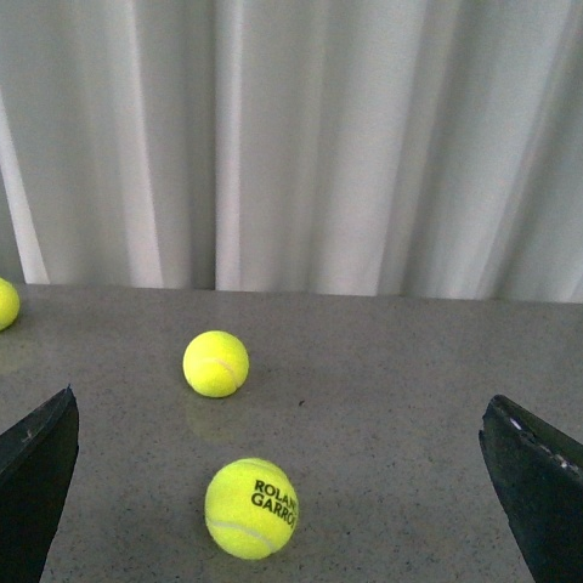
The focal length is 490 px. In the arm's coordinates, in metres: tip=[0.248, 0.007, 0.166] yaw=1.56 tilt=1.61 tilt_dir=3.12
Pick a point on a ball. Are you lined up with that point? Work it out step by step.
Ball: at (252, 508)
Going straight down, the gripper lands: below the image
Gap right in the image ≈ 0.001 m
Gap up in the image ≈ 0.145 m
Image right, in the arm's axes = (cos(yaw), sin(yaw)) = (cos(1.56), sin(1.56)) = (0.011, 1.000)
Image up, in the arm's axes = (-sin(yaw), cos(yaw)) = (-1.000, 0.011)
Move = gap right * image right + gap up * image up = 0.001 * (0.011, 1.000) + 0.145 * (-1.000, 0.011) = (-0.145, 0.003) m
Goal = tip + move = (0.248, 0.007) + (-0.145, 0.003) = (0.103, 0.010) m
Distance to move = sqrt((-0.145)^2 + 0.003^2) = 0.145 m
Lined up (within 0.02 m)? 0.145 >= 0.02, so no
